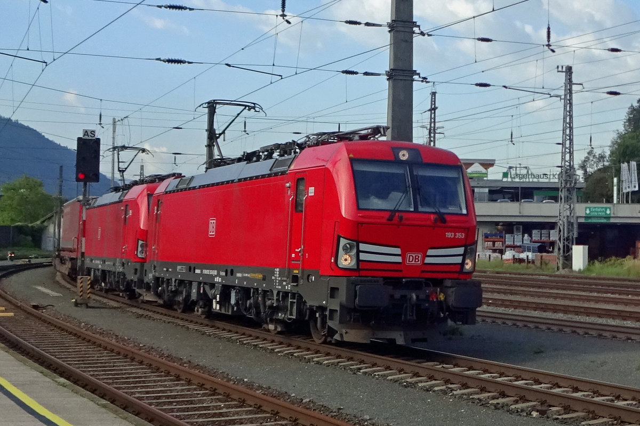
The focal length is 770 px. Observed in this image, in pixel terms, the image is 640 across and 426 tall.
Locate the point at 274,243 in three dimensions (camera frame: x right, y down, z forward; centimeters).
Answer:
(-82, 55, 1413)

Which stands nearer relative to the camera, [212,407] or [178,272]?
[212,407]

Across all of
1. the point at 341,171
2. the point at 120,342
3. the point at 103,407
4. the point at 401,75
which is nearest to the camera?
the point at 103,407

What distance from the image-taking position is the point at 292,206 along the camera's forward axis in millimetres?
13477

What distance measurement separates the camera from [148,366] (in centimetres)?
1177

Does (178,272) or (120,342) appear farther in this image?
(178,272)

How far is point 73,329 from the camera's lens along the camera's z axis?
16250mm

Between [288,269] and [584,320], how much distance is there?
8.57 meters

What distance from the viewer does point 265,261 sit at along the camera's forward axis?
14469 millimetres

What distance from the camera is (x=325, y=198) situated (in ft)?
40.8

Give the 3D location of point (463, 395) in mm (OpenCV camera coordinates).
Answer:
(1746, 2219, 9406)

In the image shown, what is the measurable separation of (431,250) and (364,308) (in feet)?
5.31

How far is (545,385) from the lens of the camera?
9.87 m

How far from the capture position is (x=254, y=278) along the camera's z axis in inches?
589

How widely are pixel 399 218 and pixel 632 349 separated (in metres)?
4.93

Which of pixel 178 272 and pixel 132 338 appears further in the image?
pixel 178 272

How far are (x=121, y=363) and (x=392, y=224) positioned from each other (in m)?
4.77

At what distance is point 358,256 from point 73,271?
26.2m

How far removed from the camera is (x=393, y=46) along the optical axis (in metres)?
18.8

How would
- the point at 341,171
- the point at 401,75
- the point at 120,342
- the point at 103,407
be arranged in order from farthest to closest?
the point at 401,75 > the point at 120,342 > the point at 341,171 > the point at 103,407

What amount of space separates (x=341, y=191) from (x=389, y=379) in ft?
10.0

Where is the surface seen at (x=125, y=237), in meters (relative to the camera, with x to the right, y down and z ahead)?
(-6.22, 0.78, 24.78)

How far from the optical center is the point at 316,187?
12.8 meters
